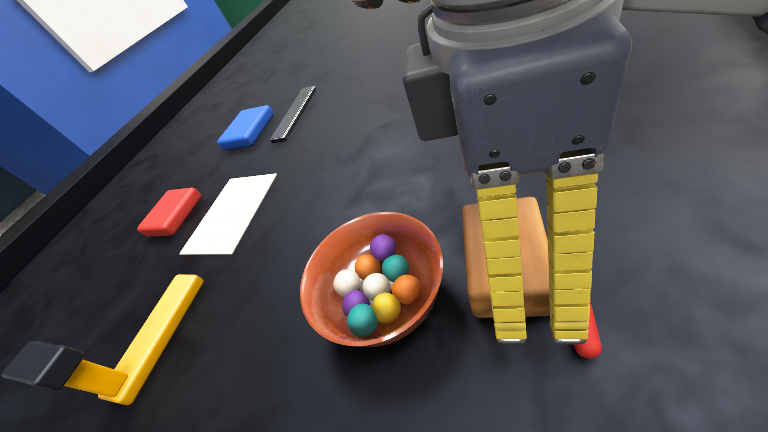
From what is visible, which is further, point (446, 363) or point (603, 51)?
point (446, 363)

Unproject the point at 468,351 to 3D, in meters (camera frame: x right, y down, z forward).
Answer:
(0.062, 0.100, 0.237)

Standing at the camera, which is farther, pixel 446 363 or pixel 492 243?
pixel 446 363

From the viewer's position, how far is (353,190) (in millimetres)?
396

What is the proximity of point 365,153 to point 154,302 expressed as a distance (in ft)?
1.032

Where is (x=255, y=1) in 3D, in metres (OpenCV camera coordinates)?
(-1.260, -2.103, 3.138)

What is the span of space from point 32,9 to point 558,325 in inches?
94.70

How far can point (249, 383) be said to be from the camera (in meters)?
0.274

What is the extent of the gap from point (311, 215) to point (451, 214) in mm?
170

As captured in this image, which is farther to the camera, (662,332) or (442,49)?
(662,332)

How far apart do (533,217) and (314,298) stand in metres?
0.187

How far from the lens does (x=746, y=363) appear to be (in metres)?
0.186

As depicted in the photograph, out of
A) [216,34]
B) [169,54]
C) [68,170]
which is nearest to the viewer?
[68,170]

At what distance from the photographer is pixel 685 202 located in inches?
10.15

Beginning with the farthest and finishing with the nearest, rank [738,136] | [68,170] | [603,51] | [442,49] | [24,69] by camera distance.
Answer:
[68,170] > [24,69] > [738,136] > [442,49] > [603,51]

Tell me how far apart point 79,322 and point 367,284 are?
393mm

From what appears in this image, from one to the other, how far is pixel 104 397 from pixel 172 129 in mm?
615

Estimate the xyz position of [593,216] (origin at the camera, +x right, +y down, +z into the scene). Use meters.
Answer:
(0.088, 0.000, 0.134)

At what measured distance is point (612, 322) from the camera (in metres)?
0.220

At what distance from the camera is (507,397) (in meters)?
0.211

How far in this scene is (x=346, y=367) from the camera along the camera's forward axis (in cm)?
25.7

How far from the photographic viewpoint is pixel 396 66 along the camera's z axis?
0.582 meters

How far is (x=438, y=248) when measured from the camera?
0.810ft
